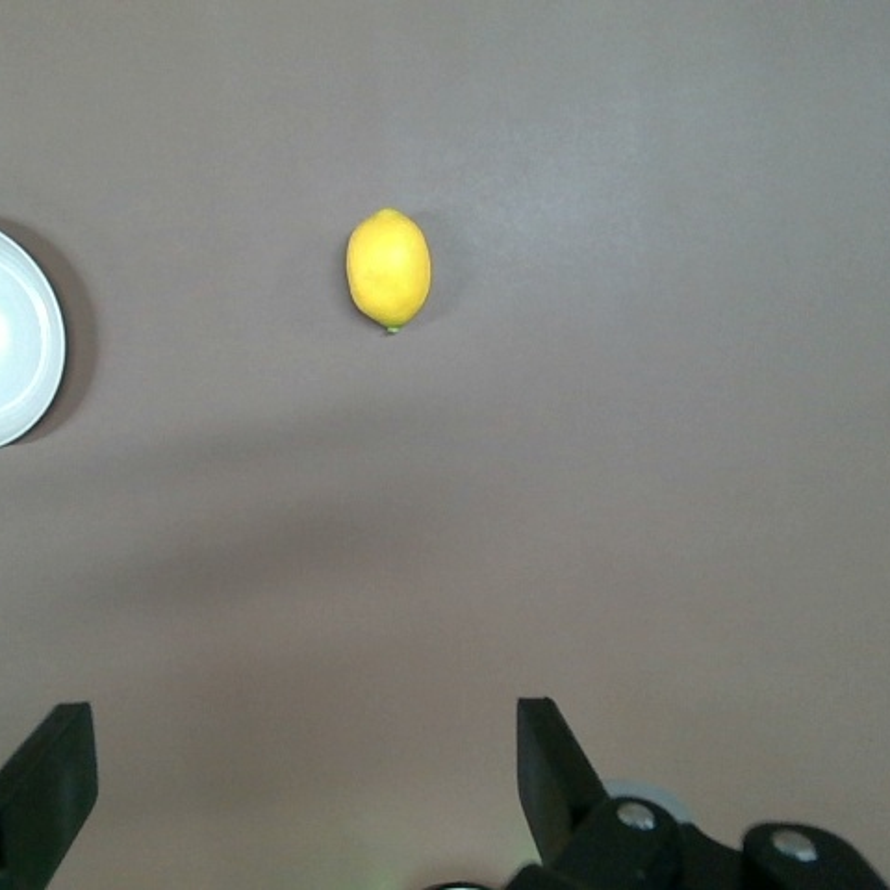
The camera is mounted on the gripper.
| forward reach from the gripper tips to the lemon | 37.9 cm |
| fingertip centering move for the lemon | right 4.0 cm; up 14.8 cm |
